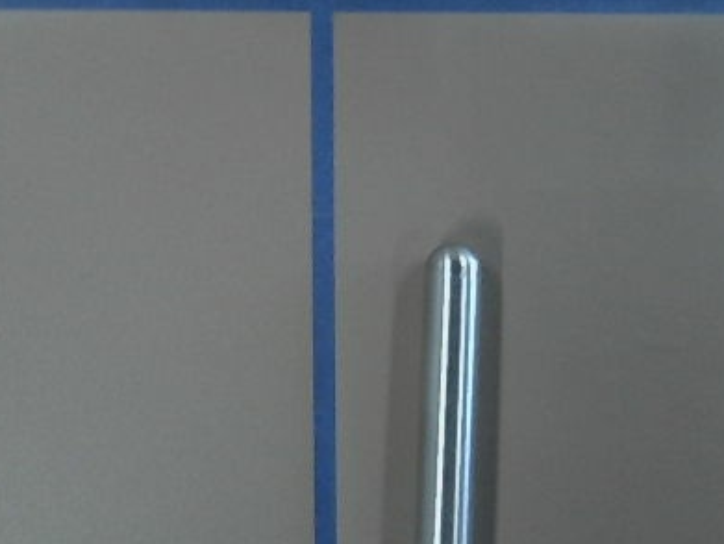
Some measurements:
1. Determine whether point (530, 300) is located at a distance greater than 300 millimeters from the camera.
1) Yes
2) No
1) Yes
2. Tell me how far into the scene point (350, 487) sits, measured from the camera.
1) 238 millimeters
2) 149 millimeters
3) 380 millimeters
3) 380 millimeters
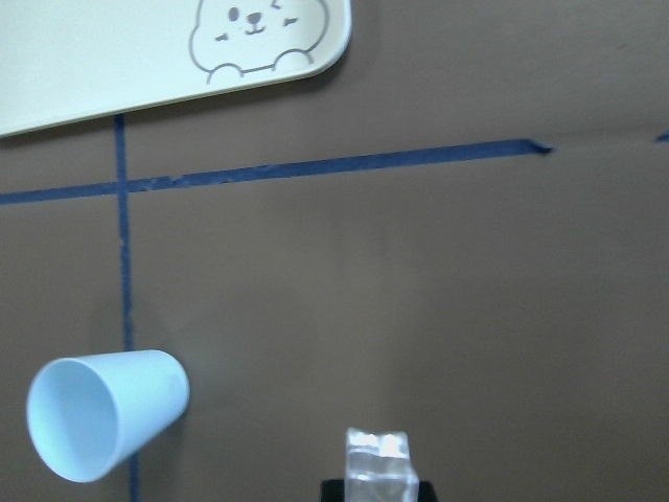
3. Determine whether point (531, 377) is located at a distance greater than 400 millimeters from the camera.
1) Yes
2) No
2) No
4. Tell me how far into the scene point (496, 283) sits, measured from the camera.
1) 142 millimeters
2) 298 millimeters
2) 298 millimeters
